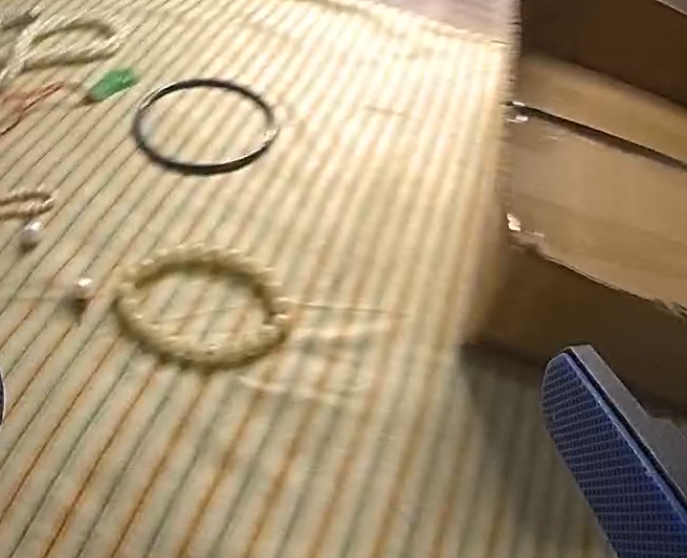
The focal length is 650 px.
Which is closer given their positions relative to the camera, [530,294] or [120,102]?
[530,294]

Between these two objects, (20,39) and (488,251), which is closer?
(488,251)

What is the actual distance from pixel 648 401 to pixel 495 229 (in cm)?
10.3

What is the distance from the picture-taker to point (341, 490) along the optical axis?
213mm

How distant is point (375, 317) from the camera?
257 mm

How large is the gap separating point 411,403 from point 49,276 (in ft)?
0.489

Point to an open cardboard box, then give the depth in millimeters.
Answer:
[674,190], 335 millimeters

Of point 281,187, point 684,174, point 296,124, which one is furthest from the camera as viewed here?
point 684,174

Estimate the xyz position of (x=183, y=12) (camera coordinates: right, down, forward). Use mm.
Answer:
(-98, -164, 365)

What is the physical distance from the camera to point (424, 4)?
1.412 ft

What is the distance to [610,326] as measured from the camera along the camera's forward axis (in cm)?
21.0

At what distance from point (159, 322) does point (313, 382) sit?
0.062 m

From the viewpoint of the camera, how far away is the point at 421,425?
0.232 meters

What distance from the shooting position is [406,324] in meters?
0.257

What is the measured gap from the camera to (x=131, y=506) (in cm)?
19.6

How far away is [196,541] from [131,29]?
293 millimetres

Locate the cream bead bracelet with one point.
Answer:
(203,312)

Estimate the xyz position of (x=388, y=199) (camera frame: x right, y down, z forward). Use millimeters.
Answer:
(21, -36, 297)

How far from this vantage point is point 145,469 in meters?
0.204
